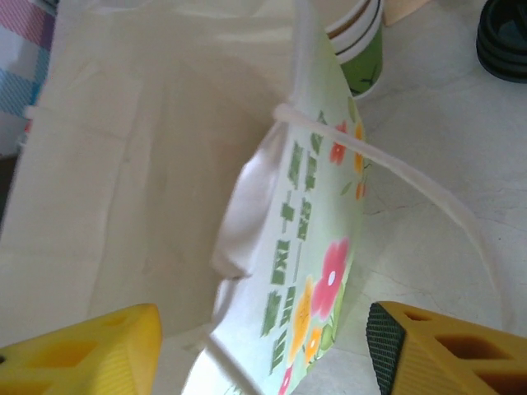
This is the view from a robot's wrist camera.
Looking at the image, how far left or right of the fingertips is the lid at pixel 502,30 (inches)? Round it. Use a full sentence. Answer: The side offset from the fingertips to the lid at pixel 502,30 works out to 8 inches right.
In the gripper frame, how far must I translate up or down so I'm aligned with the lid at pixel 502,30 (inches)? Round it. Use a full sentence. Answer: To bring the jaws onto the lid at pixel 502,30 vertically in the wrist view, the gripper should travel 3 inches up.
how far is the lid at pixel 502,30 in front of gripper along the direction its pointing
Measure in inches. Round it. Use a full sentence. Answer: The forward offset of the lid at pixel 502,30 from the gripper's fingertips along the gripper's pointing direction is 10 inches.
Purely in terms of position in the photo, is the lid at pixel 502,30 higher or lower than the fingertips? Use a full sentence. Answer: The lid at pixel 502,30 is higher in the photo.
